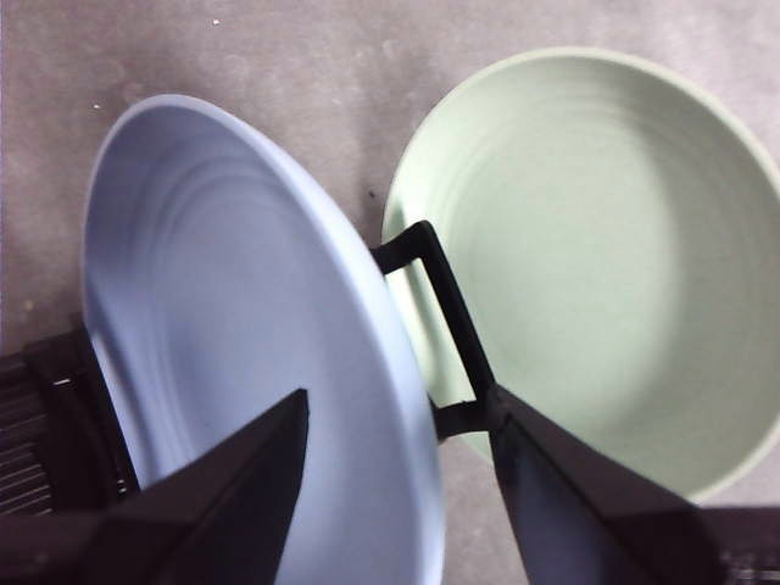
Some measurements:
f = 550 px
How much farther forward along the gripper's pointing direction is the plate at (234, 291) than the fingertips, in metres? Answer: approximately 0.072 m
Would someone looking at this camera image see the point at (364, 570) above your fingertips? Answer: no
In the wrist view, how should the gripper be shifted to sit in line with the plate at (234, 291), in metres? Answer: 0.059 m to the left; 0.002 m up
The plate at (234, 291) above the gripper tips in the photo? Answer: yes
